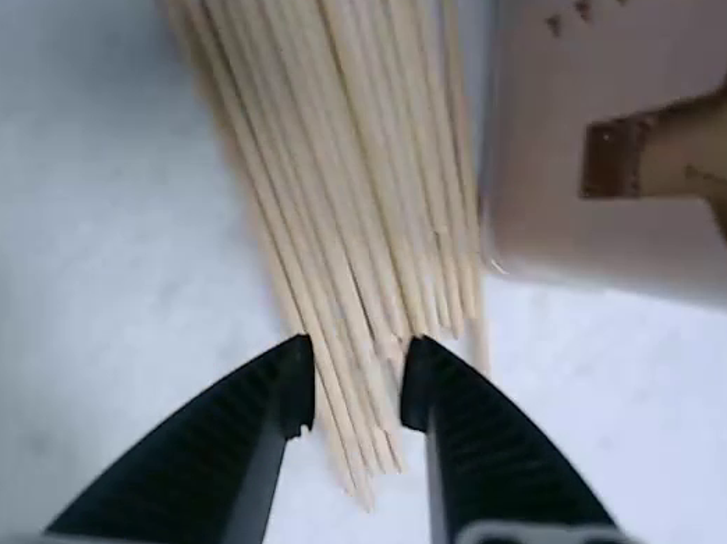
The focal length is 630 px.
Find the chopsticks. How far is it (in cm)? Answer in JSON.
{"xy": [319, 149], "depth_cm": 22.2}
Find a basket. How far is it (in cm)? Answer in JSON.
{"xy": [639, 38], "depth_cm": 15.3}
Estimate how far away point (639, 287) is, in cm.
15.8
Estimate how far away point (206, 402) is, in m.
0.111
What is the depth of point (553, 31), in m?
0.189
